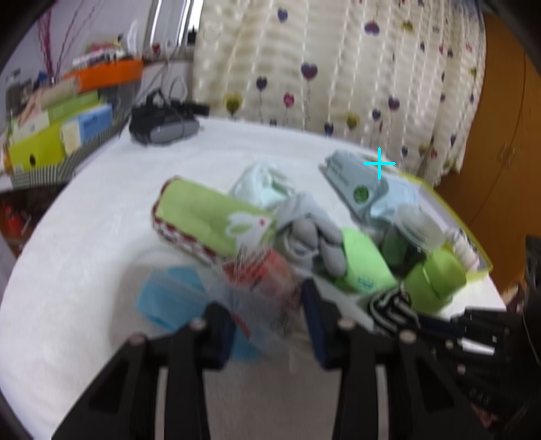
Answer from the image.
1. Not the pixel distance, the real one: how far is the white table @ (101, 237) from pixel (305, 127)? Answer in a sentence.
The direct distance between the white table @ (101, 237) and pixel (305, 127) works out to 767 millimetres.
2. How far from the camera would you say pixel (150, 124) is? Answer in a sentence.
The distance between the lens and pixel (150, 124) is 300 millimetres.
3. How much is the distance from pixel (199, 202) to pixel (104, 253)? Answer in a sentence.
Measured in 3D, the distance from pixel (199, 202) to pixel (104, 253) is 108 millimetres.
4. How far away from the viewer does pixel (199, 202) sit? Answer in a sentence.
Relative to the camera, pixel (199, 202) sits at a depth of 160 millimetres.
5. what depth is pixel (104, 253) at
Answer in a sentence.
The z-distance from the camera to pixel (104, 253) is 148 millimetres.
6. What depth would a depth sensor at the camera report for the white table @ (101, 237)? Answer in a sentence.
Judging by eye, the white table @ (101, 237) is 160 millimetres from the camera.
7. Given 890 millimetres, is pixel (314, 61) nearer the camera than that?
yes
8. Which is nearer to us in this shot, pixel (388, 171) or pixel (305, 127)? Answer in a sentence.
Comparing how far pixel (388, 171) and pixel (305, 127) are from the camera, the nearer is pixel (388, 171).
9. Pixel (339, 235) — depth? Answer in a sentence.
Pixel (339, 235) has a depth from the camera of 150 millimetres.
